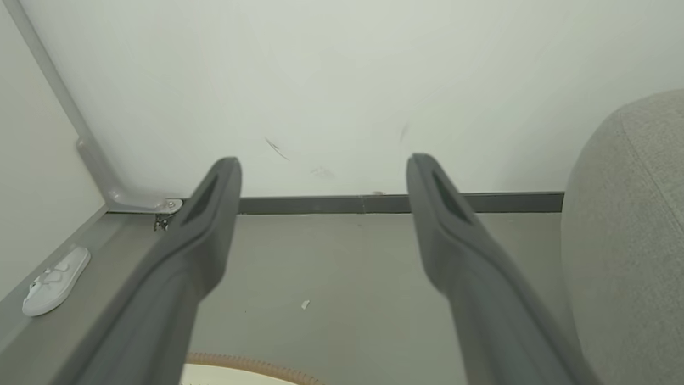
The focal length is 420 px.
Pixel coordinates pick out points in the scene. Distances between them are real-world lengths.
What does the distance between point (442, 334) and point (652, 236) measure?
35.2cm

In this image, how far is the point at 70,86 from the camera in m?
0.79

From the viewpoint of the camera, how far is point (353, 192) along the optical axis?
0.82m

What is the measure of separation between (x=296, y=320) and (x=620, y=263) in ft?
1.51

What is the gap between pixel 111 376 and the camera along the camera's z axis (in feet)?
0.20

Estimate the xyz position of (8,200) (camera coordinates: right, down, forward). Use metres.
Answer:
(-0.601, 0.018, 0.702)

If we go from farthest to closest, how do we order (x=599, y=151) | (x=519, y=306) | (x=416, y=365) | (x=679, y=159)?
(x=416, y=365), (x=599, y=151), (x=679, y=159), (x=519, y=306)

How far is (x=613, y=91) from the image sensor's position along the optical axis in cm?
60.6

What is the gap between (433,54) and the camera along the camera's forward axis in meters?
0.62

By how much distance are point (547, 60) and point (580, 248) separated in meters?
0.29

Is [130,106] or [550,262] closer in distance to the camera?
[550,262]

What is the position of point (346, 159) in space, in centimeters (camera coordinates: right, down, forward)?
(0.7, -6.0, 77.3)

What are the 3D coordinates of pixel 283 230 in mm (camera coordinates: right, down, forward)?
(-120, 76, 853)

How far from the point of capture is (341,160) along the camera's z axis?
0.78 meters

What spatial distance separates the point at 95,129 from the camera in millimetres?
851

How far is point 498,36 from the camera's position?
1.920 ft

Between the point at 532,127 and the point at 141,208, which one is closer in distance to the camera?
the point at 532,127

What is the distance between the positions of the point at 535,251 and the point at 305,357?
15.46 inches

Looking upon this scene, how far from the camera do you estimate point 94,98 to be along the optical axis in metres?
0.80

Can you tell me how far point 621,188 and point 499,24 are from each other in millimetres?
305

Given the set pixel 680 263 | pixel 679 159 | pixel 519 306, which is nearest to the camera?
pixel 519 306

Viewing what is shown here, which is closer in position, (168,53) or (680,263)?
(680,263)

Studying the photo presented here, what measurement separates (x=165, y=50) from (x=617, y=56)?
0.69 meters
